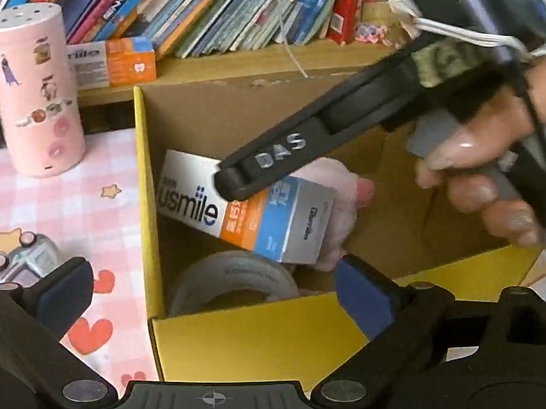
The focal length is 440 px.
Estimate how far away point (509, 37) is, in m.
0.11
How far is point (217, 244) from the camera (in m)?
0.36
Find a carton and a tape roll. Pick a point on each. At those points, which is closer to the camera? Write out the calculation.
Carton: pixel (244, 333), depth ≈ 18.7 cm
Tape roll: pixel (233, 280), depth ≈ 31.3 cm
Depths: 18.7 < 31.3
Closer to the camera: carton
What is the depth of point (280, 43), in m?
0.62
